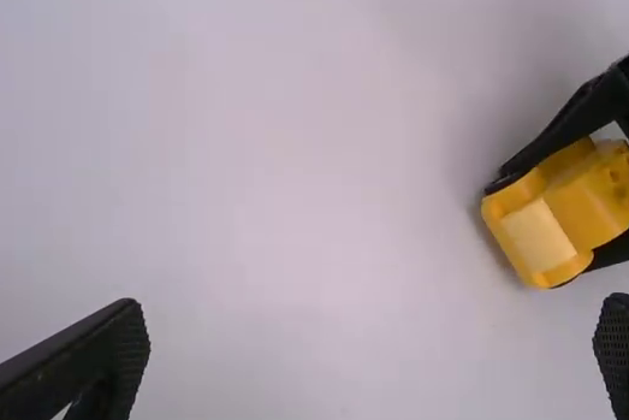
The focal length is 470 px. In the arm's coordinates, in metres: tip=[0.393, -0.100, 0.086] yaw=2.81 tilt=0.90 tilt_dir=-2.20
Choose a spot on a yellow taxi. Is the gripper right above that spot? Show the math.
Yellow taxi: pixel (571, 206)
Where the gripper would land: (277, 335)
Offset right in the image ~ 0.127 m
Offset up in the image ~ 0.055 m
Image right, in the arm's axes = (cos(yaw), sin(yaw)) = (cos(2.81), sin(2.81)) = (-0.946, 0.326)
Image up, in the arm's axes = (-sin(yaw), cos(yaw)) = (-0.326, -0.946)
Move = offset right * image right + offset up * image up = 0.127 * (-0.946, 0.326) + 0.055 * (-0.326, -0.946) = (-0.138, -0.011) m
Target = tip + move = (0.393, -0.100) + (-0.138, -0.011) = (0.255, -0.111) m
Length of the move = sqrt((-0.138)**2 + (-0.011)**2) = 0.138 m
Lined up (within 0.02 m)? 0.138 >= 0.02, so no
